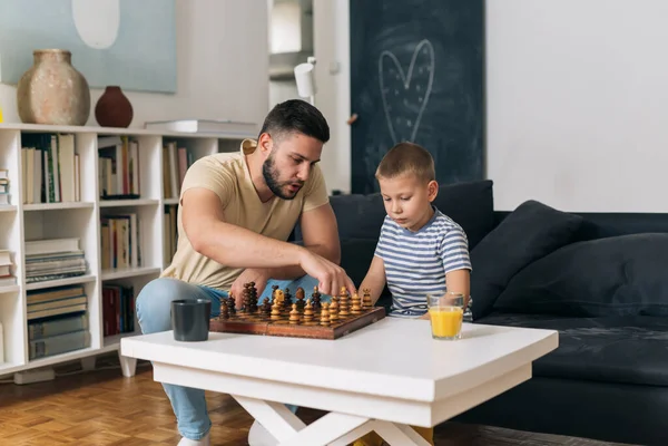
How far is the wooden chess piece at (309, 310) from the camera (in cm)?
182.4
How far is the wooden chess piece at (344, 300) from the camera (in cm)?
185.5
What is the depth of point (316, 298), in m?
1.944
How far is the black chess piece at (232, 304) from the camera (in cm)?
192.4
